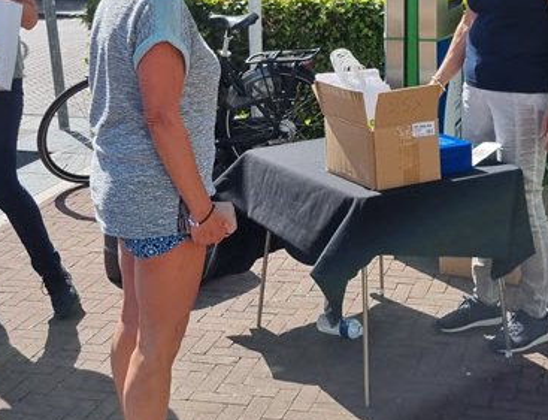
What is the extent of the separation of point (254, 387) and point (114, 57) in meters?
1.77

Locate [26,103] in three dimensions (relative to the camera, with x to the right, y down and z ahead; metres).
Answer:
(-2.36, -1.01, 10.09)

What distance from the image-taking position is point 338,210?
367 centimetres

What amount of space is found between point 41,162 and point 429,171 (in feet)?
15.1

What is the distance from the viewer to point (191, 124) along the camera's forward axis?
9.70ft

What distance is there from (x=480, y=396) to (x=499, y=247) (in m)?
0.59

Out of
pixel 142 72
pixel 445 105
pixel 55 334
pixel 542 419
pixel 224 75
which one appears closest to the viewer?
pixel 142 72

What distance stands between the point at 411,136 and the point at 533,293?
1.17 metres

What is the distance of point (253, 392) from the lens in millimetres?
4156

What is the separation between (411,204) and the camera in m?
3.69

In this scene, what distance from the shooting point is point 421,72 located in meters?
5.32

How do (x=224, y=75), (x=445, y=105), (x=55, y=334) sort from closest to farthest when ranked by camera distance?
(x=55, y=334), (x=445, y=105), (x=224, y=75)

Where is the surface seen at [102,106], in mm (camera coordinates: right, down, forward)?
(-480, -288, 2956)

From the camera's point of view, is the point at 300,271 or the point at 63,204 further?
the point at 63,204

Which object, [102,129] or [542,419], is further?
[542,419]

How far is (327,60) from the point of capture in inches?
285

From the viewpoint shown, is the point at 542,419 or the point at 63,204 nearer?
the point at 542,419

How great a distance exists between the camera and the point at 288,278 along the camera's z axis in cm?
535

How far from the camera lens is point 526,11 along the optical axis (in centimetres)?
398

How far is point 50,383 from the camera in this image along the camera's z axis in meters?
4.28

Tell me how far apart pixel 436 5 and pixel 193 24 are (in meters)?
2.51

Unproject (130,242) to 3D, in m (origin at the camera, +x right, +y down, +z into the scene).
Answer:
(-0.41, 0.09, 3.03)

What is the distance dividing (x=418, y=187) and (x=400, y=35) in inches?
72.4
